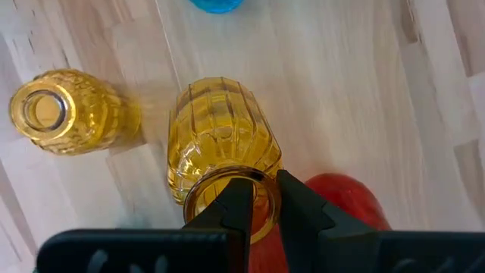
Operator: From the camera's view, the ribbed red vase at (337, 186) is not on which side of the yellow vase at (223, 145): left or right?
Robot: left
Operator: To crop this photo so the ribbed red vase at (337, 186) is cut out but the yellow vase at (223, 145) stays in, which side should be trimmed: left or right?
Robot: right
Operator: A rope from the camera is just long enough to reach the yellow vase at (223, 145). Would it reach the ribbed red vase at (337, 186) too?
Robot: no
